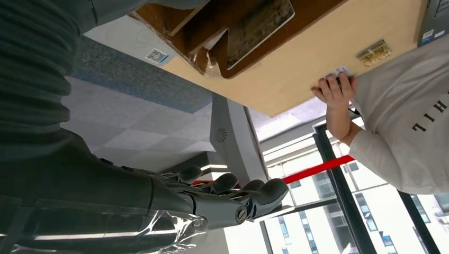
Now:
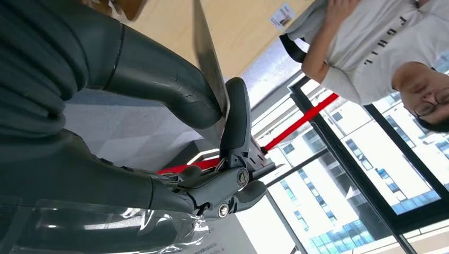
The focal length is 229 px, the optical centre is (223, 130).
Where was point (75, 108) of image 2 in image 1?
[109, 93]
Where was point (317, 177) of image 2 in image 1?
[317, 223]
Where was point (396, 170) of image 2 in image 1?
[403, 241]
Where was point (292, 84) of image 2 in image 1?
[318, 124]
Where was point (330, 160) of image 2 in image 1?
[334, 209]
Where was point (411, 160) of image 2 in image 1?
[421, 235]
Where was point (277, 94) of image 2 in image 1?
[300, 130]
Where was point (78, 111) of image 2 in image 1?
[110, 97]
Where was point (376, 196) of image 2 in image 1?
out of view
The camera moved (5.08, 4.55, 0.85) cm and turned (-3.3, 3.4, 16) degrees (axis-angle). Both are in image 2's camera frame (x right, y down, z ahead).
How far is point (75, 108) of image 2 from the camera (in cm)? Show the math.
Match in image 1: (109, 93)
Lens distortion: small
Corrected for the turn = (109, 93) rotated by (3.3, -3.4, -16) degrees = (83, 114)
Shift in x = 83 - 75 = 8 px, too small to triangulate
Estimated depth: about 156.7 cm
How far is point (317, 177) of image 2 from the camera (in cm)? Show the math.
Match in image 1: (317, 223)
Lens distortion: small
Corrected for the turn = (317, 223) rotated by (3.3, -3.4, -16) degrees = (319, 180)
Shift in y = 180 - 177 = 3 px, too small to triangulate
Estimated depth: about 361.2 cm
